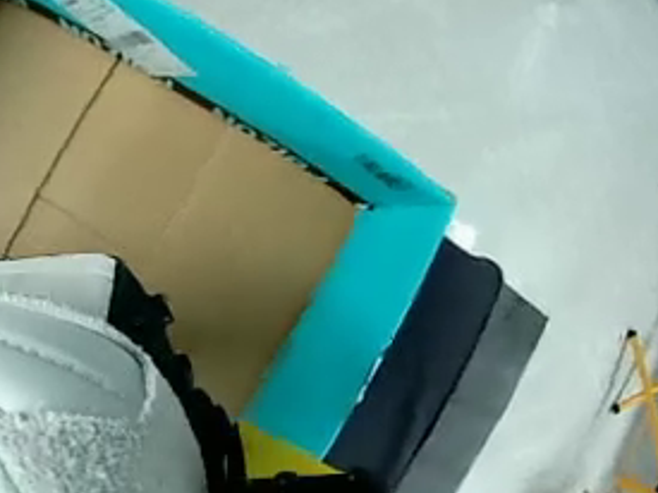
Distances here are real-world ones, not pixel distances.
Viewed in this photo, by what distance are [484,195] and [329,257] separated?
113.7 centimetres

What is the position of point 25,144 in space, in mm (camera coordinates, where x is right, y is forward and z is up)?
(-248, 356, 86)

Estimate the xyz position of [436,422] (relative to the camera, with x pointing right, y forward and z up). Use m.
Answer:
(0.123, 0.514, -0.185)

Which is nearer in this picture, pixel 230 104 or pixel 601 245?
pixel 230 104

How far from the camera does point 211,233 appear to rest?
0.414 metres

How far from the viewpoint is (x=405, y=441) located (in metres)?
0.500

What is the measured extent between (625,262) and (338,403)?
1.865m

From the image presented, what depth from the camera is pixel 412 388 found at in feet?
1.639

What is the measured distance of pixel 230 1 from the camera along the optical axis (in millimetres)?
1188

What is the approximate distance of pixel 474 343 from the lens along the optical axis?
527 mm

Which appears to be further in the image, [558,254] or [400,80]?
[558,254]

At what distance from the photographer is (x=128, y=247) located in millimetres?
390

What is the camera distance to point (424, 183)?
12.64 inches

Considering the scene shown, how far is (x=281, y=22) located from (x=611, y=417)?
191.6cm

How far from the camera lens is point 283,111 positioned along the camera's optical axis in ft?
1.089

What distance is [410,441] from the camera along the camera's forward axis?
1.648 ft

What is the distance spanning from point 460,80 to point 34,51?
1.310 m

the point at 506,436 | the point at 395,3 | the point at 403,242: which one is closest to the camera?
the point at 403,242

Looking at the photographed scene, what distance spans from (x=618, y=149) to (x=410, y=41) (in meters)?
0.999

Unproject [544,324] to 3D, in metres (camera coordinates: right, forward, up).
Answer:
(0.266, 0.570, -0.092)

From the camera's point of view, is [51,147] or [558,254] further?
[558,254]

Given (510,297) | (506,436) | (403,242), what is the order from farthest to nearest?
(506,436) → (510,297) → (403,242)

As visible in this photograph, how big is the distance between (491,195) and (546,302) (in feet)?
1.396
